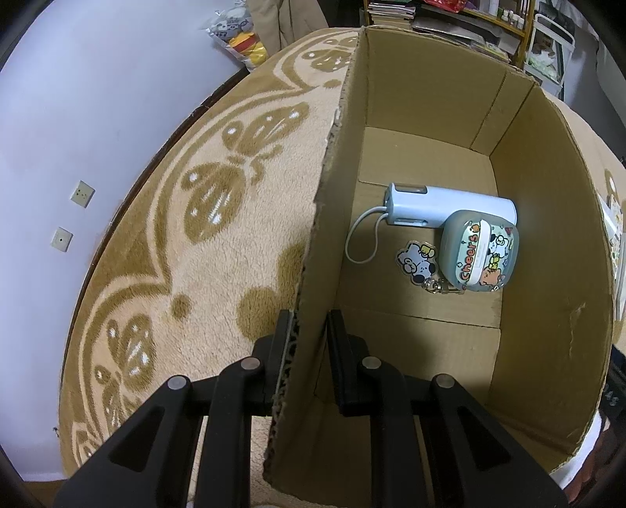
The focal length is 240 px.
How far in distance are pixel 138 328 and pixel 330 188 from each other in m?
0.243

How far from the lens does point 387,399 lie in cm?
6.1

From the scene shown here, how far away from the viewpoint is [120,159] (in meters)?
0.694

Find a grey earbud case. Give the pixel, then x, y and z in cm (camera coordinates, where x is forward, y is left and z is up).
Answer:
[479, 250], at (12.3, -10.5, 0.3)

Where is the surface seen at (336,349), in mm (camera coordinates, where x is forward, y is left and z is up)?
(90, -10, -37)

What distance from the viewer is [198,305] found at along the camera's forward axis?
0.619 feet

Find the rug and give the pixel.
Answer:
(219, 250)

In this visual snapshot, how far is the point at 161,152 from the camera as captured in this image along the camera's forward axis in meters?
0.849

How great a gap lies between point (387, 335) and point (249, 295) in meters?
0.105

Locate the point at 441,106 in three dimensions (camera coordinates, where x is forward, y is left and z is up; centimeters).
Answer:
(15.1, -10.9, 12.4)

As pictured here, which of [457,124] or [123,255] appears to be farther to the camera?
[123,255]

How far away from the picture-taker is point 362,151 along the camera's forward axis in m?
0.196

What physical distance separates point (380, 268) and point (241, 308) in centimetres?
10.8

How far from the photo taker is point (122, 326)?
0.671 ft

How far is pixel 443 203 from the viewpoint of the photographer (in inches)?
5.75

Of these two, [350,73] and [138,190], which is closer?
[350,73]

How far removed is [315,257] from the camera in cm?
7.9

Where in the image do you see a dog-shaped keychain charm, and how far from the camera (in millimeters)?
(417,264), 161 millimeters

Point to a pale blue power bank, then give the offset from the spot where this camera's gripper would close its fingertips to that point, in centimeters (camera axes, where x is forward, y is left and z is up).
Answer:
(450, 207), offset (1.4, -9.7, 6.8)

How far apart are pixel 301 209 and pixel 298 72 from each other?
25.5 cm

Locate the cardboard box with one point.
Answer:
[548, 219]

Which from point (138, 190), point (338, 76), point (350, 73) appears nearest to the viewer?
point (350, 73)
